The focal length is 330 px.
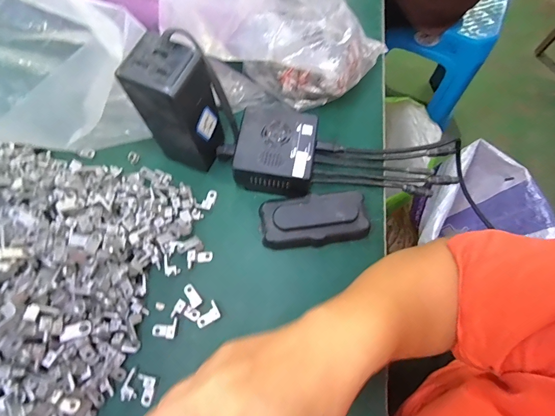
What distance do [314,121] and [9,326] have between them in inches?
11.99

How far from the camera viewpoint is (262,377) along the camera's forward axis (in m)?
0.17

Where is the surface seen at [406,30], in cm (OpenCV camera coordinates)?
(30.4, -41.8, 76.3)

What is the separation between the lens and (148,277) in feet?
1.04

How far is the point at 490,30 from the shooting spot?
754 mm

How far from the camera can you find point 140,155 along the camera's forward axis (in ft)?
1.19

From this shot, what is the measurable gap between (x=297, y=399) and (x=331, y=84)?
0.965ft

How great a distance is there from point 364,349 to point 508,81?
5.269 ft

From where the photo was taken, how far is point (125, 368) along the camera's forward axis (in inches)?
11.36

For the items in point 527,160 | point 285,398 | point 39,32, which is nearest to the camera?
point 285,398

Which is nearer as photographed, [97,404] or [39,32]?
[97,404]

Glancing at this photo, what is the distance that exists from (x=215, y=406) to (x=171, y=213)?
0.21 meters

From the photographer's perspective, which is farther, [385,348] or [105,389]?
[105,389]

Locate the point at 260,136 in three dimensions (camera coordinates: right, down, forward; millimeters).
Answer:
(-17, -70, 321)

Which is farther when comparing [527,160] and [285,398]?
[527,160]

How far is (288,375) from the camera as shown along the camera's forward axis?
0.569 ft

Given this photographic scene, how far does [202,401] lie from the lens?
16.5 centimetres

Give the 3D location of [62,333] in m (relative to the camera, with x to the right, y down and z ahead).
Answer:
(-0.171, 0.100, 0.259)

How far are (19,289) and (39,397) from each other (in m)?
0.08

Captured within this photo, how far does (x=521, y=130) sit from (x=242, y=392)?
162.5 cm

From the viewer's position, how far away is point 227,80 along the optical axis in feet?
1.22

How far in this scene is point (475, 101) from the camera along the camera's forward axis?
1458 millimetres

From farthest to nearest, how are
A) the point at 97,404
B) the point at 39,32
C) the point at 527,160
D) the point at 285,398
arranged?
the point at 527,160, the point at 39,32, the point at 97,404, the point at 285,398
